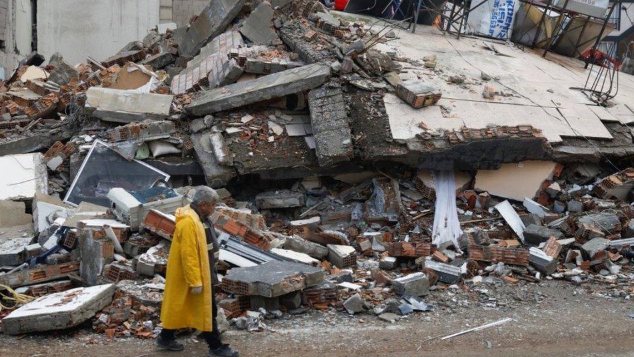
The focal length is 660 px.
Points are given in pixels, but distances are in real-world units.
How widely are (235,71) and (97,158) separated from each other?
7.81ft

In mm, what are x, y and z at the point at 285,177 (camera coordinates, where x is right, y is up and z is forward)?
(-427, 18, 8774)

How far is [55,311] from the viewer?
16.7 ft

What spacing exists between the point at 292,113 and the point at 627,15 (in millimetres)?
17416

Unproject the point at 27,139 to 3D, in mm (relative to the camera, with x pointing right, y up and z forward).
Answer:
(-4193, 569, 9502)

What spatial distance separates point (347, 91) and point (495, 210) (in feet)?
8.26

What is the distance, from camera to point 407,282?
19.9ft

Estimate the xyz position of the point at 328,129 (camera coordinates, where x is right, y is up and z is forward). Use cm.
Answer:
(15, 63, 844)

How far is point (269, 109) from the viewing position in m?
9.12

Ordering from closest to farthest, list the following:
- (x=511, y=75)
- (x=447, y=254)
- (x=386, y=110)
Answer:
(x=447, y=254) → (x=386, y=110) → (x=511, y=75)

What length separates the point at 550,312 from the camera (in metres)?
5.92

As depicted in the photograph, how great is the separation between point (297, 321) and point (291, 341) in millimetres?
417

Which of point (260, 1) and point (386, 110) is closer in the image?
point (386, 110)

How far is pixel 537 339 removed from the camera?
5235 millimetres

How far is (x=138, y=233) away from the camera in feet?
21.8

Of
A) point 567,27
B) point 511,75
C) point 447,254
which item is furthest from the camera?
point 567,27

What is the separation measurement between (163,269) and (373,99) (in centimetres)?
398

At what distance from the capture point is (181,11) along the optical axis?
60.0 ft

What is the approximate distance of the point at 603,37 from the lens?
49.4ft

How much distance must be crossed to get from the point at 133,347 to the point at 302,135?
4.45 m

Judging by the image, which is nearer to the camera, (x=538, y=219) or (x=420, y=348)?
(x=420, y=348)

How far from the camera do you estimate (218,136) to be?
28.4 ft

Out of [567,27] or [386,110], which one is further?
[567,27]
